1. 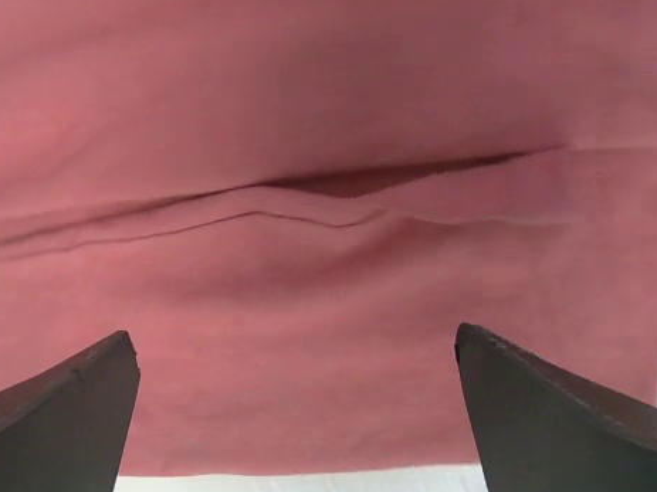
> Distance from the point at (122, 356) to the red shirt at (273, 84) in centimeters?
10.9 centimeters.
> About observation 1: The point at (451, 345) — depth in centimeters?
21.4 centimeters.
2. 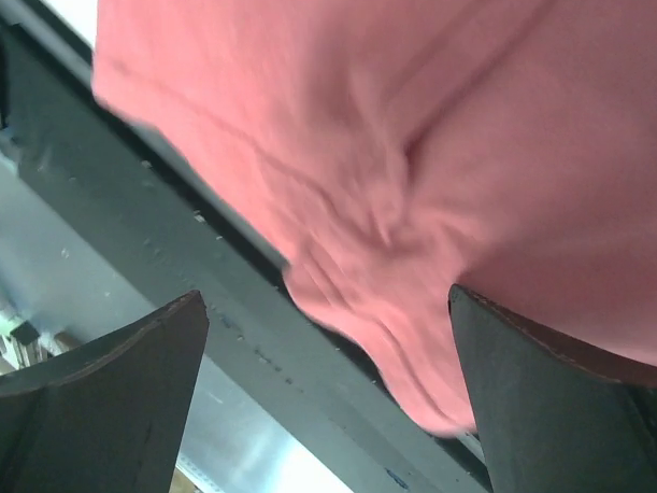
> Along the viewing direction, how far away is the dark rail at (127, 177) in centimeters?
23.2 centimeters.
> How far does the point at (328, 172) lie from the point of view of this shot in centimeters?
15.4 centimeters.
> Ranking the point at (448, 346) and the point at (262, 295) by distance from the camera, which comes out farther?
The point at (262, 295).
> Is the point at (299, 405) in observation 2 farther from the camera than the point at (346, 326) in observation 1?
Yes.
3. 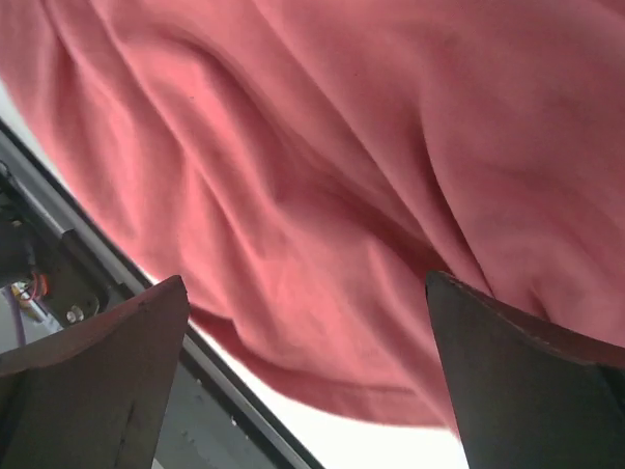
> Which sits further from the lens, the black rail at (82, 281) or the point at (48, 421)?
The black rail at (82, 281).
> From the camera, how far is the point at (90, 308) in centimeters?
33.3 centimeters.
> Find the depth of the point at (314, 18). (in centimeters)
17.9 centimeters.
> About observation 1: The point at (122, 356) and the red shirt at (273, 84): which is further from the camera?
The red shirt at (273, 84).
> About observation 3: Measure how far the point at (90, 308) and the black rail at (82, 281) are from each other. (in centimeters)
2.4 centimeters.
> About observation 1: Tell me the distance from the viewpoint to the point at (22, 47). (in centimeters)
21.1 centimeters.
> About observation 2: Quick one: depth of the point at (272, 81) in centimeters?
14.6 centimeters.
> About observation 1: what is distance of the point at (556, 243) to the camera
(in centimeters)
19.2 centimeters.
